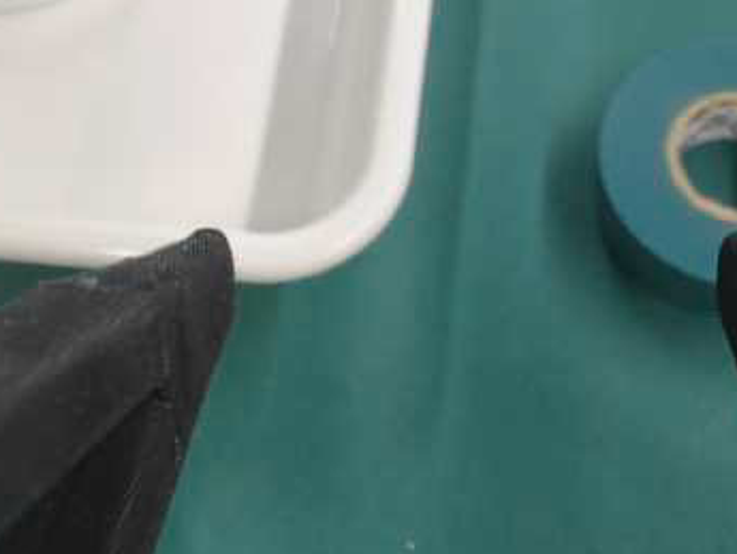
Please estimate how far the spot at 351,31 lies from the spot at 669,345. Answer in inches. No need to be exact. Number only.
5
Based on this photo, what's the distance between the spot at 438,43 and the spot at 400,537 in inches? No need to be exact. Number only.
5
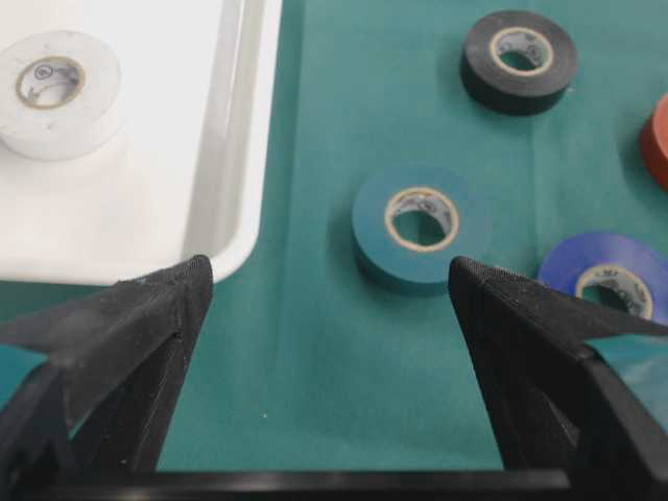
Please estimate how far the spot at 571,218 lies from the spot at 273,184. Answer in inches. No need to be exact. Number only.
6
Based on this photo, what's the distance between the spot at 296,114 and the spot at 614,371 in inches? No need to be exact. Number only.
12
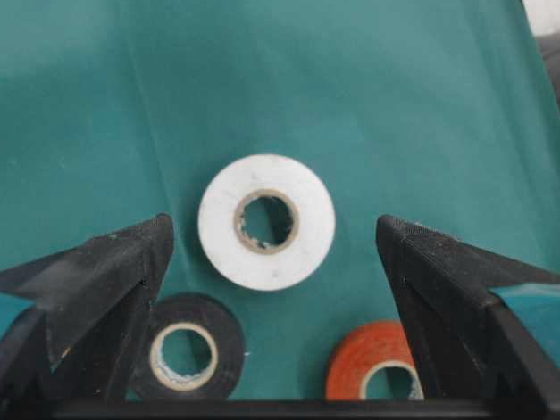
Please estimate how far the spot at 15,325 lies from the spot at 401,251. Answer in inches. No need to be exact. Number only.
4
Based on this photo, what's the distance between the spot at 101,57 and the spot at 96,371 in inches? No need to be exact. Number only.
10
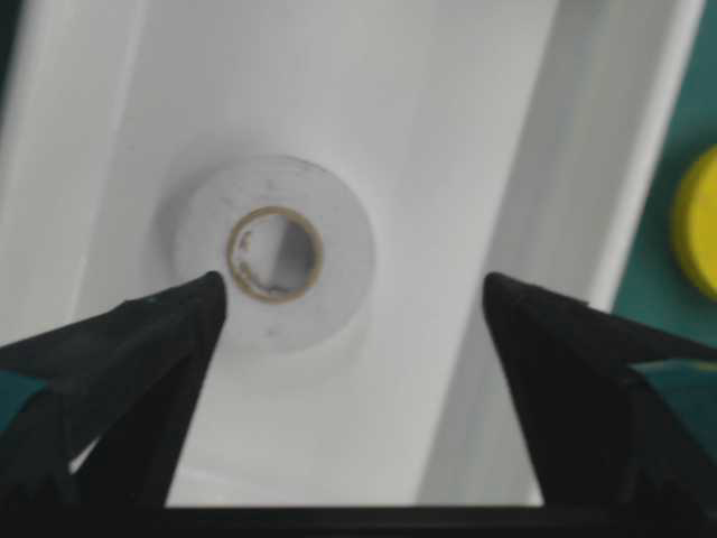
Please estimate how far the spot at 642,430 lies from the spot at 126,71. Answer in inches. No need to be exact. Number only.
10
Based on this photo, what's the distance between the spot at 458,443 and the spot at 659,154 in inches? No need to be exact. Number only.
6
